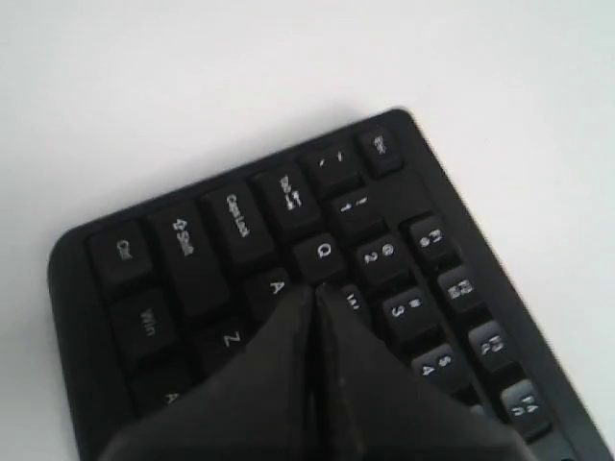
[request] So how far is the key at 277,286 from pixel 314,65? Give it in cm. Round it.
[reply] 11 cm
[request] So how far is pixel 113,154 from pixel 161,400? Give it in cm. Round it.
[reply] 10 cm
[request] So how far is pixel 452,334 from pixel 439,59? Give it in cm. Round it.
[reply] 13 cm
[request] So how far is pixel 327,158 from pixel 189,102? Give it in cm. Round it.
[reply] 7 cm
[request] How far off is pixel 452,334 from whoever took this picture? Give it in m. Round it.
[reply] 0.15 m
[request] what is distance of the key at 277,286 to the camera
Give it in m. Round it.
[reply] 0.15 m
